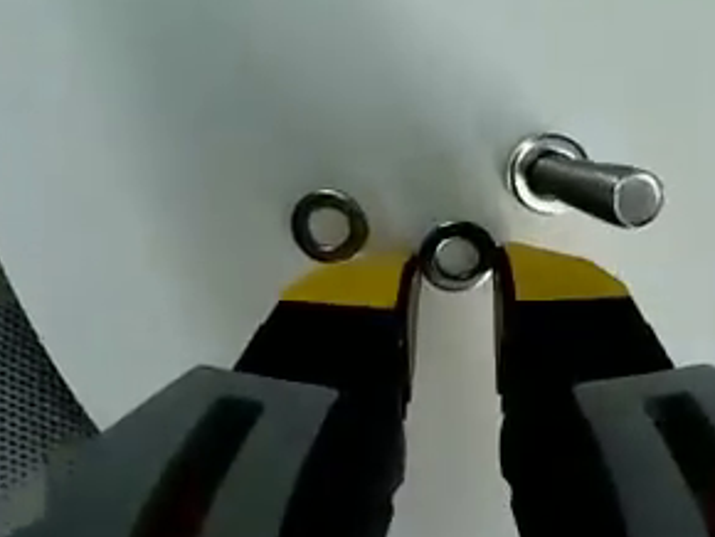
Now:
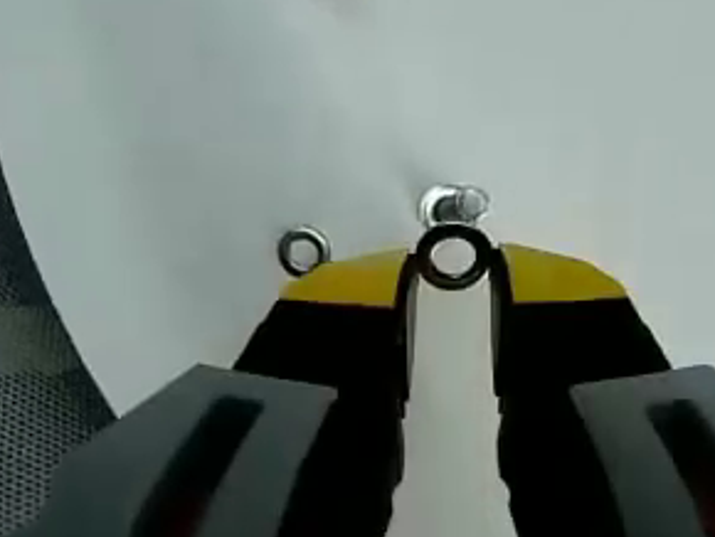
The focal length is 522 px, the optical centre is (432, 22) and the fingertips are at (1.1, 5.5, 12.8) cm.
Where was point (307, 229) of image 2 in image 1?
[332, 191]
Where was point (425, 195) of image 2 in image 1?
[514, 148]
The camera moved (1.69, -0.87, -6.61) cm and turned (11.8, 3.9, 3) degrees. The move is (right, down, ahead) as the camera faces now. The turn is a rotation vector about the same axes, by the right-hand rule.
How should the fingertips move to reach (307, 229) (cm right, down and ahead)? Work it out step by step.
In image 1: (332, 191)
Lens distortion: too large to triangulate
Estimated depth ≈ 18.1 cm
Right of the camera ≈ -4.7 cm
Down from the camera ≈ 7.7 cm
From the fingertips = (right, down, depth) - fingertips = (-4.7, 7.7, 18.1) - (1.1, 5.5, 12.8) = (-5.8, 2.2, 5.3) cm
If I closed now, would that point be between the fingertips? no
